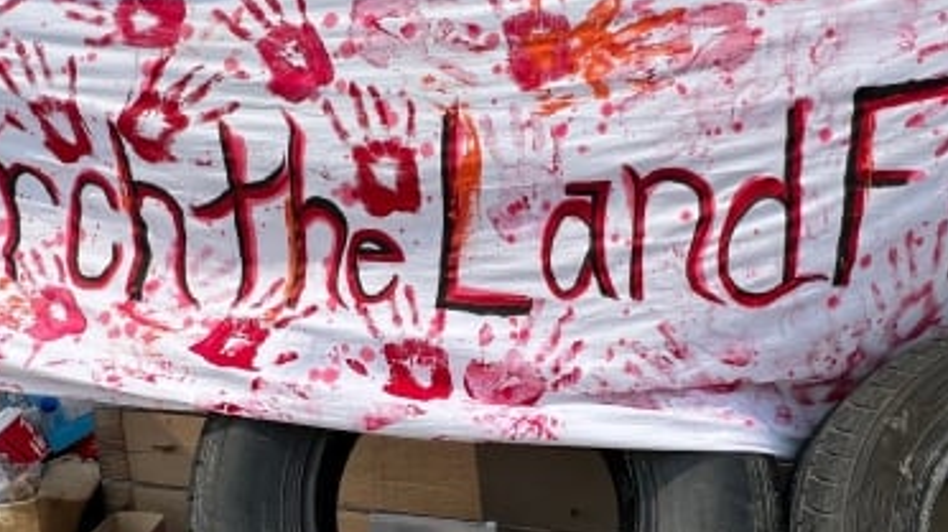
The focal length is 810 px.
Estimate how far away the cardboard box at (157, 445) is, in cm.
269.9
